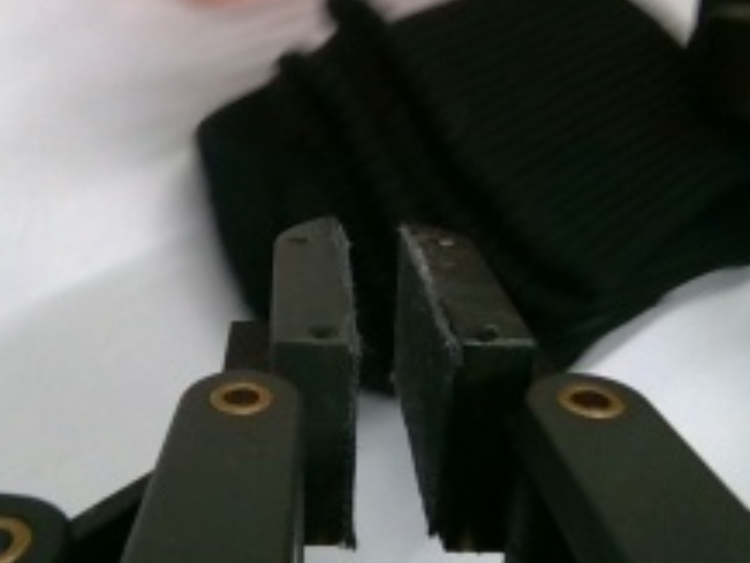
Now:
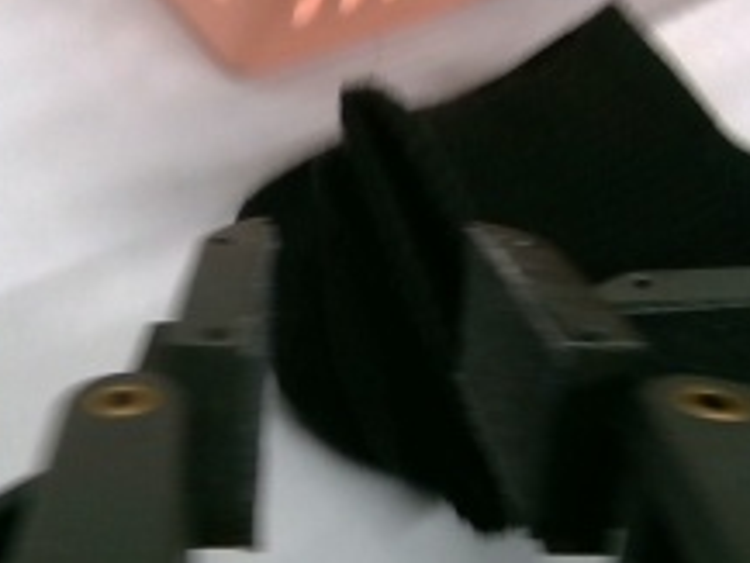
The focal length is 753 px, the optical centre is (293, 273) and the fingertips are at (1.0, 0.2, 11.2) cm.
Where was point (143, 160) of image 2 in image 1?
[103, 82]
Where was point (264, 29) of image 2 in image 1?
out of view
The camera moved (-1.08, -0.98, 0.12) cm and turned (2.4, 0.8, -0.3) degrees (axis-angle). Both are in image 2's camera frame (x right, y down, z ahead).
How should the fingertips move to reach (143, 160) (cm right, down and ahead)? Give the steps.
Same point in image 1: (103, 82)
Lens distortion: small
Corrected for the turn = (103, 82) rotated by (-2.4, -0.8, 0.3) degrees = (95, 114)
Shift in x = 95 - 143 = -48 px
Pixels from centre = 95 - 293 = -198 px
Depth = (focal length * move right - pixels from centre * move ahead) / shift = (753 * (-1.08) - (-198) * 0.12) / (-48) = (-813.24 - (-23.76)) / (-48) = -789.48 / (-48) = 16.4 cm
Right of the camera = (x - centre x) * depth / focal length = (143 - 293) * 16.4 / 753 = -3.3 cm
Down from the camera = (y - centre y) * depth / focal length = (160 - 273) * 16.4 / 753 = -2.5 cm
Offset = (right, down, depth) - fingertips = (-3.3, -2.5, 16.4) - (1.0, 0.2, 11.2) = (-4.3, -2.7, 5.2) cm
If I closed now, would that point be between the fingertips? no
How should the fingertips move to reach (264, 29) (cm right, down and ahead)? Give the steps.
Same point in image 1: out of view, so can't triangulate
Depth by eye ≈ 16.7 cm
Right of the camera = (x - centre x) * depth / focal length = (264 - 293) * 16.7 / 753 = -0.6 cm
Down from the camera = (y - centre y) * depth / focal length = (29 - 273) * 16.7 / 753 = -5.4 cm
Offset = (right, down, depth) - fingertips = (-0.6, -5.4, 16.7) - (1.0, 0.2, 11.2) = (-1.6, -5.6, 5.5) cm
If I closed now, would that point be between the fingertips? no
